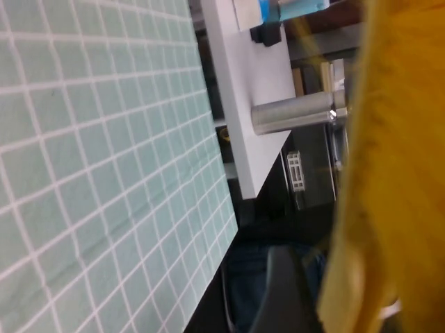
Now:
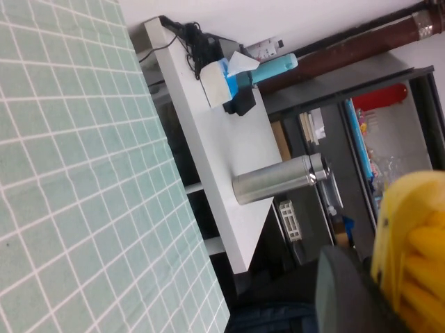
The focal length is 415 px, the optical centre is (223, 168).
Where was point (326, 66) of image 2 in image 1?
[355, 16]
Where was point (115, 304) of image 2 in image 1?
[142, 183]
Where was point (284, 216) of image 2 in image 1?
[291, 165]
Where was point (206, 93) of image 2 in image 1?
[236, 14]
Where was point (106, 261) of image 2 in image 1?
[136, 141]
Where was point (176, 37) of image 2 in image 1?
out of view
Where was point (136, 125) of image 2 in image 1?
[171, 21]
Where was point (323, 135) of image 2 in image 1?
[342, 88]
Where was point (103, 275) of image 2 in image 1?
[133, 153]
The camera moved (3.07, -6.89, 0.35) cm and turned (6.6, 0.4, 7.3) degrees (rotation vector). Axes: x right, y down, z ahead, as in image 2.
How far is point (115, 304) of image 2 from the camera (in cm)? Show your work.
Same point in image 1: (142, 183)
Lens distortion: small
Without the rotation = (142, 183) rotated by (-6.6, -0.4, -7.3) degrees = (144, 242)
Parallax in y = 242 − 304 = -62 px
Pixels from centre = 242 − 168 = 74 px
Depth = (focal length × move down − pixels from centre × move ahead) ÷ parallax = (415 × (-6.89) − 74 × 0.35) ÷ (-62) = (-2859.35 − 25.9) ÷ (-62) = -2885.25 ÷ (-62) = 46.5 cm
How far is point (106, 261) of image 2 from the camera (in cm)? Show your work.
Same point in image 1: (136, 141)
Lens distortion: small
Without the rotation = (136, 141) rotated by (-6.6, -0.4, -7.3) degrees = (133, 200)
Parallax in y = 200 − 261 = -61 px
Pixels from centre = 200 − 168 = 32 px
Depth = (focal length × move down − pixels from centre × move ahead) ÷ parallax = (415 × (-6.89) − 32 × 0.35) ÷ (-61) = (-2859.35 − 11.2) ÷ (-61) = -2870.55 ÷ (-61) = 47.1 cm
